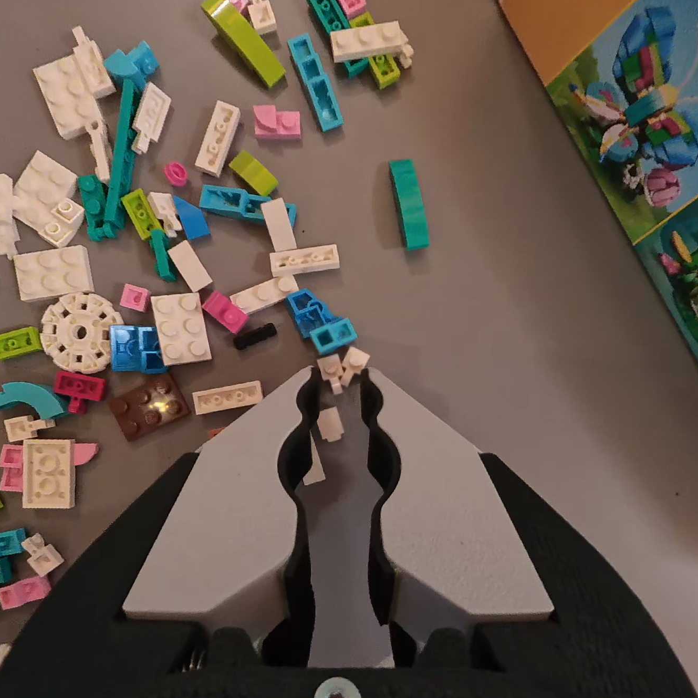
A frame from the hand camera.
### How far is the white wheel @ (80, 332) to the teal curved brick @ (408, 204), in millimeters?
about 125 millimeters

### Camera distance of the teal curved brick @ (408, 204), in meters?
about 0.158 meters

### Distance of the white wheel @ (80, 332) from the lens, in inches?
about 6.0 inches

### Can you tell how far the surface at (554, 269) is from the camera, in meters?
about 0.165 meters

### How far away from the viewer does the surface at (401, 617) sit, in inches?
about 2.6 inches

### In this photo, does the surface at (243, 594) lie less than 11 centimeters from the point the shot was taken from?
yes

